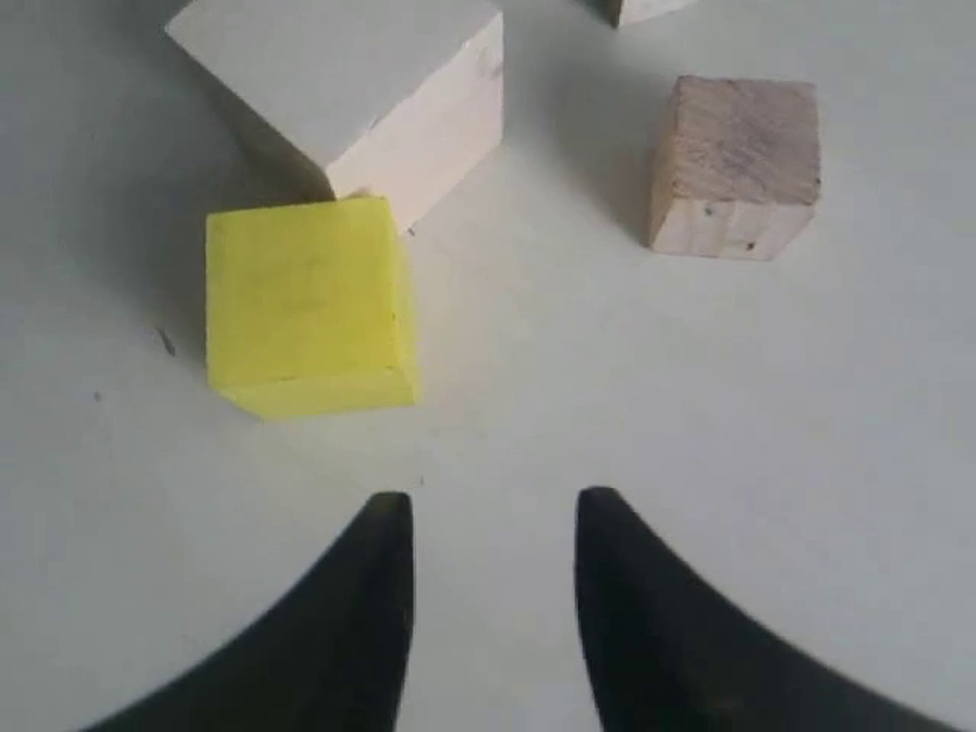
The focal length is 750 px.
**Question:** Would you disagree or agree that, from the camera's view, the tiny wooden cube @ (x=737, y=166) is not on the gripper's right?
**Answer:** disagree

**Question:** Suppose two copies of the tiny wooden cube @ (x=737, y=166) slid sideways at the same speed in opposite directions. Which way, right or left, is the one that exits the photo last going?
**Answer:** left

